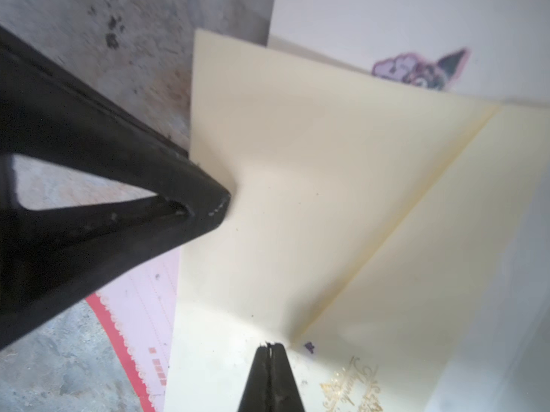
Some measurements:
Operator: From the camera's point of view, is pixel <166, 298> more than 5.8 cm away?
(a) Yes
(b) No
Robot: (a) Yes
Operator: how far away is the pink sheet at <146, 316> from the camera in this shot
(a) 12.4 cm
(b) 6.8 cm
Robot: (a) 12.4 cm
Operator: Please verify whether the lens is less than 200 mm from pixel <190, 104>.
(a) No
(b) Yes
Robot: (b) Yes
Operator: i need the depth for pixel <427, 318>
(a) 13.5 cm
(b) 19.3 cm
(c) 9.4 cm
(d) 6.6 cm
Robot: (c) 9.4 cm
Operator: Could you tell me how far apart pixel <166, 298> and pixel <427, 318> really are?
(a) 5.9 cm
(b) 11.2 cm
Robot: (b) 11.2 cm
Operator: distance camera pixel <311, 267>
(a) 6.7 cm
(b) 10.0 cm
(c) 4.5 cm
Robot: (b) 10.0 cm
